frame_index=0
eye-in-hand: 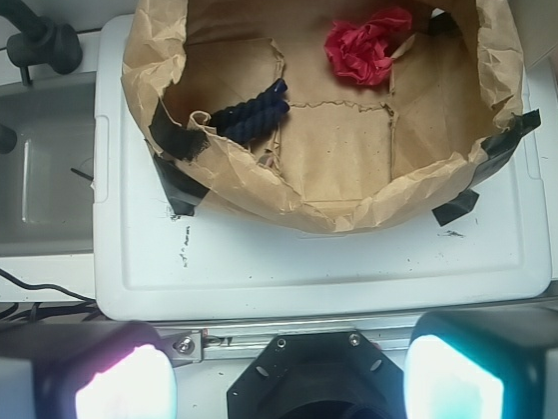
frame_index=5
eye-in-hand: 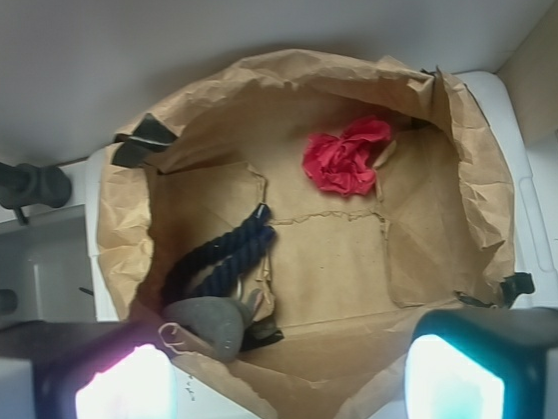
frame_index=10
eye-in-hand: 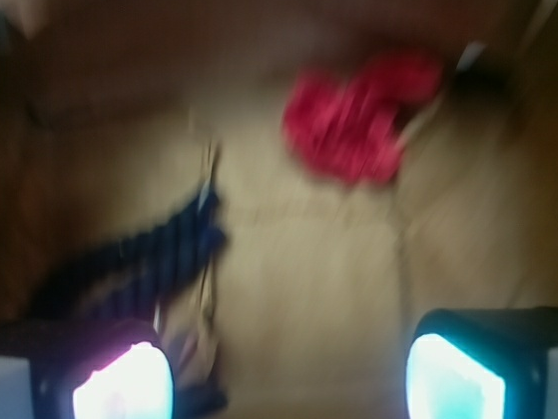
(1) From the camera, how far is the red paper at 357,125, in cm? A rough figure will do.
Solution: Approximately 16 cm
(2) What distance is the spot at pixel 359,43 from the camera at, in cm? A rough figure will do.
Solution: Approximately 17 cm
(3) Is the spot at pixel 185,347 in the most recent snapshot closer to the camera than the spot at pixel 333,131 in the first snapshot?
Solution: Yes
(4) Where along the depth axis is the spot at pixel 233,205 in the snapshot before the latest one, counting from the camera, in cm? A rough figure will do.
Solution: Approximately 30 cm
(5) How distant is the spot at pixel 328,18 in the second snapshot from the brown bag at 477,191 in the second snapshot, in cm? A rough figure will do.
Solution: Approximately 14 cm
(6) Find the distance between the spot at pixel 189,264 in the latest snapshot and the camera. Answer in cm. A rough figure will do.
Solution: Approximately 15 cm
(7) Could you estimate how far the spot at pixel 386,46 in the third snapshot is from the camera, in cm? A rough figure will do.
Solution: Approximately 17 cm
